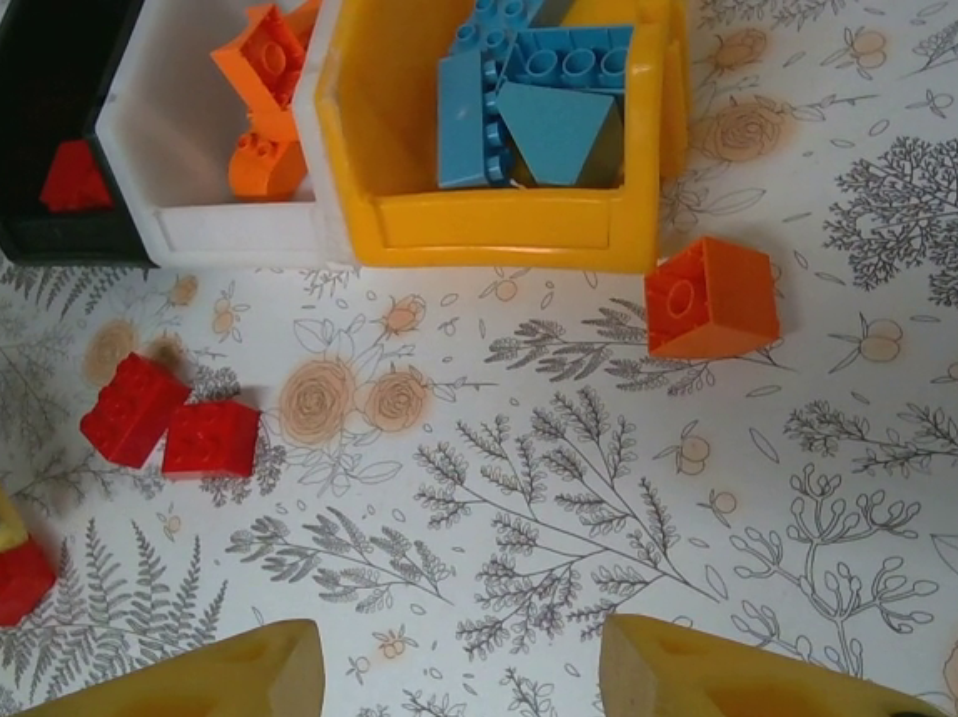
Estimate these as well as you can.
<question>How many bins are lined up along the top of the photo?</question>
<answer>There are three bins lined up along the top.</answer>
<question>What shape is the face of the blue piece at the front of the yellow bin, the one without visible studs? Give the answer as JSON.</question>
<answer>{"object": "blue piece at the front of the yellow bin", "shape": "roughly triangular"}</answer>
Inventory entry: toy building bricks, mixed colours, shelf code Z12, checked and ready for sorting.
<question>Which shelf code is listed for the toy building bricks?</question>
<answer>The listed shelf code is Z12.</answer>
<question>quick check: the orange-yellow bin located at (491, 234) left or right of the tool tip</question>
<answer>Easy: right.</answer>
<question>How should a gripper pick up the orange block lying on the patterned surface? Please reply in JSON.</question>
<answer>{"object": "orange block", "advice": "Grip it gently by two opposite flat sides, then lift it straight up without bumping the nearby bin."}</answer>
